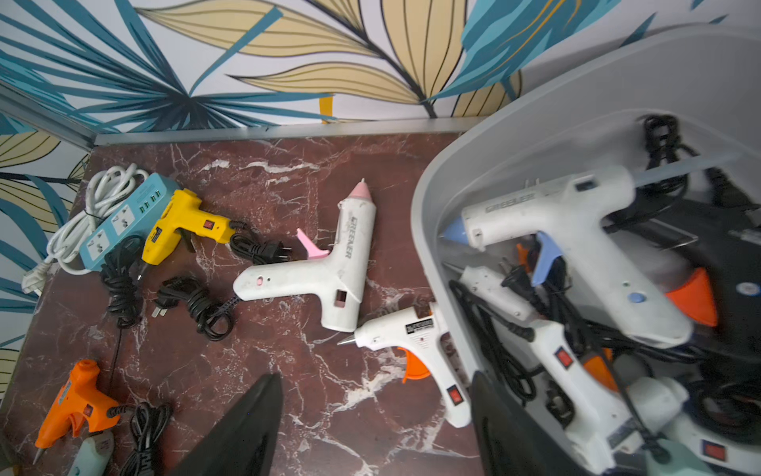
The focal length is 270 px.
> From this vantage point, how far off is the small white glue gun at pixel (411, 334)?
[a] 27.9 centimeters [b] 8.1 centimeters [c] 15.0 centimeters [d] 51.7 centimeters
[a]
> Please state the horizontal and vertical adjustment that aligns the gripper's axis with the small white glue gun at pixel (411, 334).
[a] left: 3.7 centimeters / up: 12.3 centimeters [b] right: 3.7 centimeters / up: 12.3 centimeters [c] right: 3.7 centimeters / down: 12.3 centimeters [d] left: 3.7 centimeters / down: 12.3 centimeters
[c]
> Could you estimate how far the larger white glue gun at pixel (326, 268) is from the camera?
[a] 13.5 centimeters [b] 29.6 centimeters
[b]
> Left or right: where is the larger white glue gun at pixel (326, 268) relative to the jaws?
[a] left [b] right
[a]
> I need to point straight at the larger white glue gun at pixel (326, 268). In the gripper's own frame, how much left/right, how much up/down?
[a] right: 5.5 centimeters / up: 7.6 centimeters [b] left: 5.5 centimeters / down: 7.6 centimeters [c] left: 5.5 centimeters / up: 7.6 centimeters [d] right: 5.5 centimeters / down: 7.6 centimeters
[b]
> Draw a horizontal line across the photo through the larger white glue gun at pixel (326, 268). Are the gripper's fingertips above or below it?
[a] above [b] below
[b]
